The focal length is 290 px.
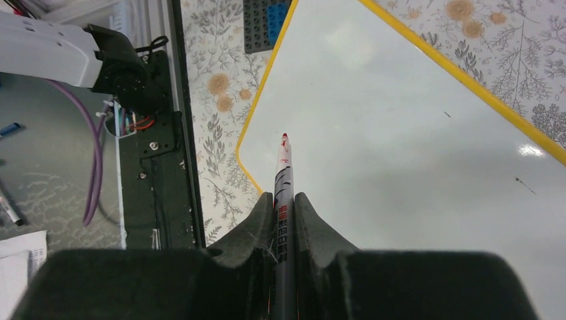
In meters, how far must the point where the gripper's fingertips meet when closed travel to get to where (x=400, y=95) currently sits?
0.144

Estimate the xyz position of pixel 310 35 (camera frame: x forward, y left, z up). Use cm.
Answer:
(27.1, -2.3, 12.1)

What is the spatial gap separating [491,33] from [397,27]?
0.322 meters

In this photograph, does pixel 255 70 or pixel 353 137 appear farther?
pixel 255 70

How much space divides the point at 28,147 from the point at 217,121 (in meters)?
0.393

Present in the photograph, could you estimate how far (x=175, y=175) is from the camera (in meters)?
0.479

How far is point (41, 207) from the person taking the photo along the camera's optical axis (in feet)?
1.698

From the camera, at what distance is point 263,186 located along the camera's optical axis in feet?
1.324

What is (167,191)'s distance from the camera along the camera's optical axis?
0.475m

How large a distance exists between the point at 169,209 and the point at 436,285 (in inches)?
19.15

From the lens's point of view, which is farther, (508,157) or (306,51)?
(306,51)

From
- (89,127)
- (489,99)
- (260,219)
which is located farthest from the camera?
(89,127)

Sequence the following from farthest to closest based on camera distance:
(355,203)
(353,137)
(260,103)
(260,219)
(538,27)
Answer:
(538,27)
(260,103)
(355,203)
(353,137)
(260,219)

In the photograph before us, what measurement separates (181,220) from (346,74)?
344 millimetres

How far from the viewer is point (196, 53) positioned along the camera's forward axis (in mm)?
524

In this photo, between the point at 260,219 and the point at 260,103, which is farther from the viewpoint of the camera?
the point at 260,103

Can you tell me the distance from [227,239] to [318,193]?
255 millimetres

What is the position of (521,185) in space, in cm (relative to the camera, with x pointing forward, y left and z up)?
(19.3, -16.0, -1.5)

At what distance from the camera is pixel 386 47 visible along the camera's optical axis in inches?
8.91

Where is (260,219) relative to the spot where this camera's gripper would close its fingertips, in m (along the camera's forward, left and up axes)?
(-0.046, 0.008, -0.002)

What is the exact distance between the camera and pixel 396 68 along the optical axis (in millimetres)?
226

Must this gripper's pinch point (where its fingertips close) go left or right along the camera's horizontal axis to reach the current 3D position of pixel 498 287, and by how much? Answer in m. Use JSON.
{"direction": "right", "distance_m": 0.023}

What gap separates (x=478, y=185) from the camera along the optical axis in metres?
0.212

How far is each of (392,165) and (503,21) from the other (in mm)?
357

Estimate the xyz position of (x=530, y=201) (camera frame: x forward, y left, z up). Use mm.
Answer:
(192, -165, -26)

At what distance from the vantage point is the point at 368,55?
0.239 m

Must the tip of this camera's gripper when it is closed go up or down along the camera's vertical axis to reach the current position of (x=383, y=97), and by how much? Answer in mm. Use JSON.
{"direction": "up", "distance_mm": 74}
